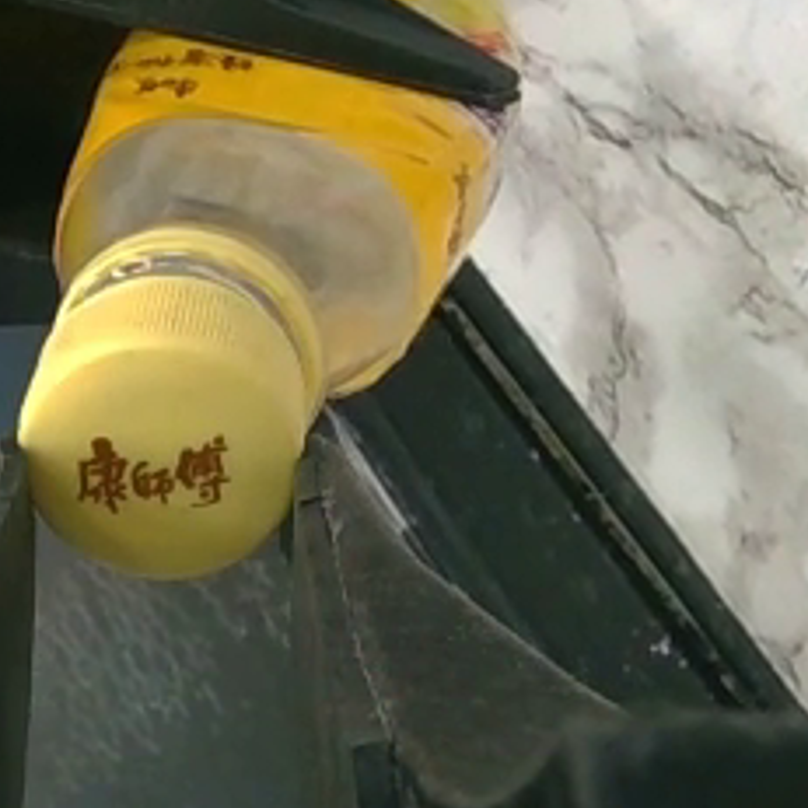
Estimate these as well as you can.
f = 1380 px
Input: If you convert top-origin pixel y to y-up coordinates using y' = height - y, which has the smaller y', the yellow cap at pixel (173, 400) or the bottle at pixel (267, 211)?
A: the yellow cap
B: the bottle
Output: A
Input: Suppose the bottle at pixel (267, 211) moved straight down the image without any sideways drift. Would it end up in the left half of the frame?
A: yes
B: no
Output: A
